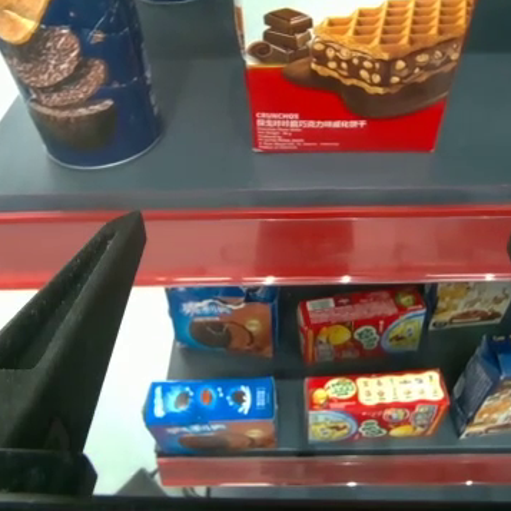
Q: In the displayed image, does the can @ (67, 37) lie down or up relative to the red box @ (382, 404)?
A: Up
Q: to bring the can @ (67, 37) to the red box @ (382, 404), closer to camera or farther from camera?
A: Farther
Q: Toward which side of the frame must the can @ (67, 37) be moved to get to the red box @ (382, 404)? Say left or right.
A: Right
